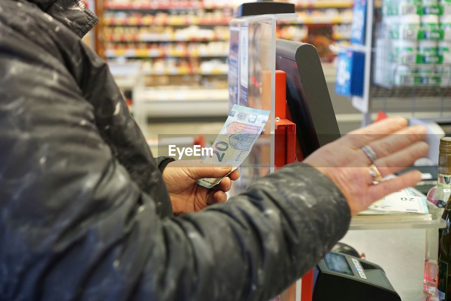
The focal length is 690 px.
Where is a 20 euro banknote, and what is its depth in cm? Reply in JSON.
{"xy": [236, 138], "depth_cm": 90.6}
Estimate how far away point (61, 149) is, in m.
0.61
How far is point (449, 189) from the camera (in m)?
0.97
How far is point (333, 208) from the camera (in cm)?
68.8
